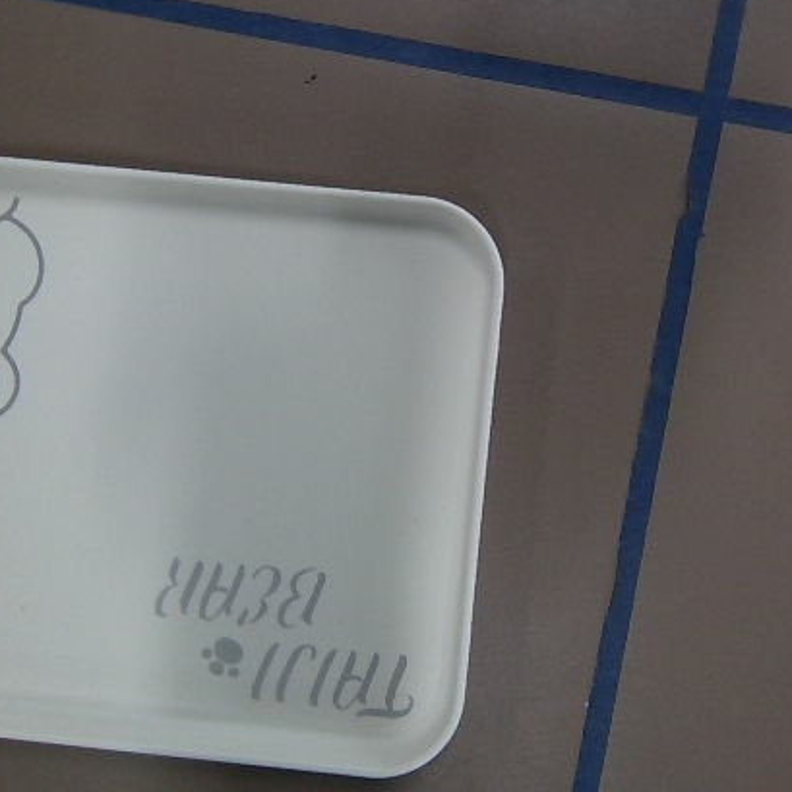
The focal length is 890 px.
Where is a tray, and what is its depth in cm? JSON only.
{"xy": [173, 413], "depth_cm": 35.5}
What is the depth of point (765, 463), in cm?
35.4
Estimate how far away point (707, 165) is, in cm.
35.6
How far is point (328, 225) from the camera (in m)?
0.354
